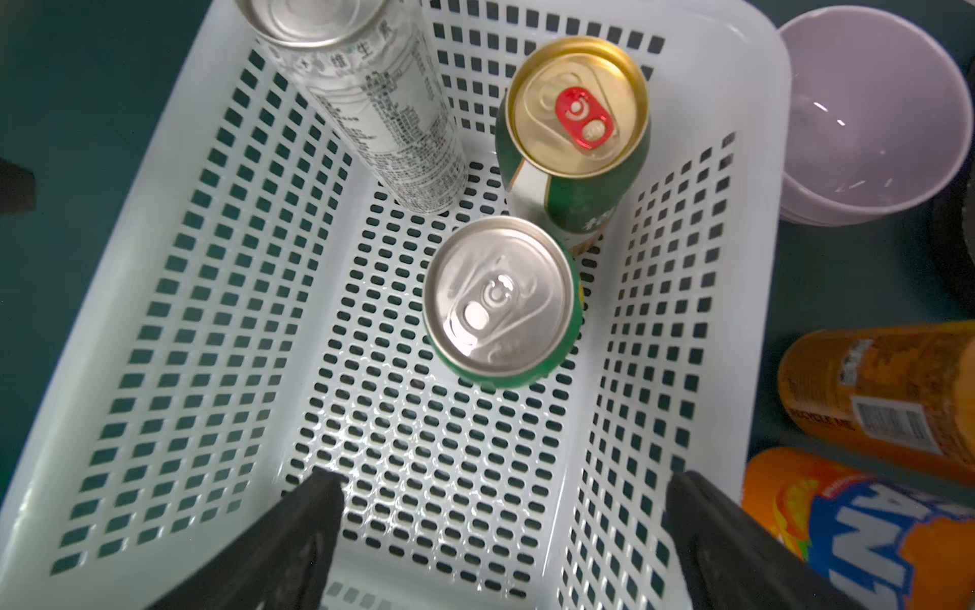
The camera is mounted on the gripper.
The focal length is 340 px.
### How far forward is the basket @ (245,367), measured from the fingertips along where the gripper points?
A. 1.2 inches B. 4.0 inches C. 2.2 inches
B

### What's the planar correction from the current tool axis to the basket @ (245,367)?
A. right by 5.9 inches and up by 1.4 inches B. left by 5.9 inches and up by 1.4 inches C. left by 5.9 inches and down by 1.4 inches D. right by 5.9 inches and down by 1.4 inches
C

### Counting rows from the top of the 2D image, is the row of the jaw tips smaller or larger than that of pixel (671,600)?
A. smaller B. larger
A

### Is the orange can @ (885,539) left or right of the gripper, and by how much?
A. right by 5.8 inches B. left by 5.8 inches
A

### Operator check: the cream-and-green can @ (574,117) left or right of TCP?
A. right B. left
A

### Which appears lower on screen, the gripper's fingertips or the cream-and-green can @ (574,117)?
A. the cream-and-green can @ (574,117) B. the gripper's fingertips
B

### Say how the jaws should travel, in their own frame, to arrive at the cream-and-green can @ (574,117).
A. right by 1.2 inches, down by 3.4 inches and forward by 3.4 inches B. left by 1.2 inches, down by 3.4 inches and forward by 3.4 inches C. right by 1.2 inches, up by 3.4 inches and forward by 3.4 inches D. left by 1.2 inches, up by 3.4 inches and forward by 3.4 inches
C

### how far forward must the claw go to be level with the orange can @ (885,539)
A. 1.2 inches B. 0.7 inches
B

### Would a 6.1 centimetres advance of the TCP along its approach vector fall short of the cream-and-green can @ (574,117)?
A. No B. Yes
B

